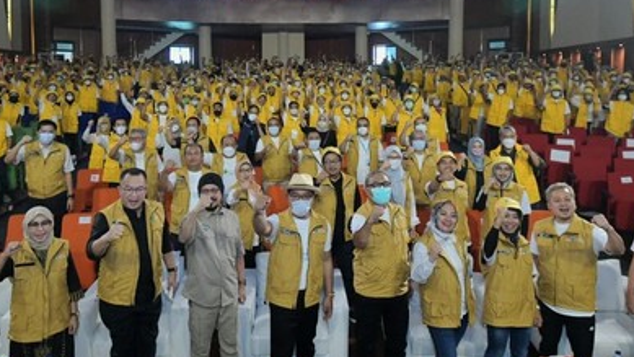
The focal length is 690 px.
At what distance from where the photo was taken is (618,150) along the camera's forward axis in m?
9.97

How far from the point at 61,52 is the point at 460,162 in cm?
2238

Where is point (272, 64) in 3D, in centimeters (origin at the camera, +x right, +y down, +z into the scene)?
(-120, -309, 1873)

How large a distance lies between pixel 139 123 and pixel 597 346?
23.0ft

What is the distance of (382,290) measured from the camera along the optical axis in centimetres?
459

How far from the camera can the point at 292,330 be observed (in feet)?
15.3

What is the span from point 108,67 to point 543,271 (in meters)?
14.1

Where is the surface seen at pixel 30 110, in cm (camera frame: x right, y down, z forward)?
(-528, -126, 1254)

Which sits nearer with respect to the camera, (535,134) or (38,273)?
(38,273)

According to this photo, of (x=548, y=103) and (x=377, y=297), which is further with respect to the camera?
(x=548, y=103)

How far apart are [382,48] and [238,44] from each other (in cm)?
617

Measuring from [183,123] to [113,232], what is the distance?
6054 mm

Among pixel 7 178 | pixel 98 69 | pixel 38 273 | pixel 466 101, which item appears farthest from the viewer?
pixel 98 69

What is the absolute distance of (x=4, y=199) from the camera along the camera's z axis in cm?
987

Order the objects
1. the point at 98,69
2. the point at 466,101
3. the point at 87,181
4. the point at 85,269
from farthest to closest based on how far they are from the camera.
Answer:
the point at 98,69 → the point at 466,101 → the point at 87,181 → the point at 85,269

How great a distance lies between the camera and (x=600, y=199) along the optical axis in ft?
29.6

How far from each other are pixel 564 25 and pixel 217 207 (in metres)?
19.8

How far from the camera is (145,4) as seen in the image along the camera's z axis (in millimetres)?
23595

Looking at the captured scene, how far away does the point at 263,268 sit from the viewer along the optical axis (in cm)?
575

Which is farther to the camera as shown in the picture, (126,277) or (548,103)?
(548,103)

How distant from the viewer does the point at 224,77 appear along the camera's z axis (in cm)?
1659

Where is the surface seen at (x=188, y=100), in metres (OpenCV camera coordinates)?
(-2.11, -1.28, 11.23)

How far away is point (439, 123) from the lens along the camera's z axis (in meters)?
10.6
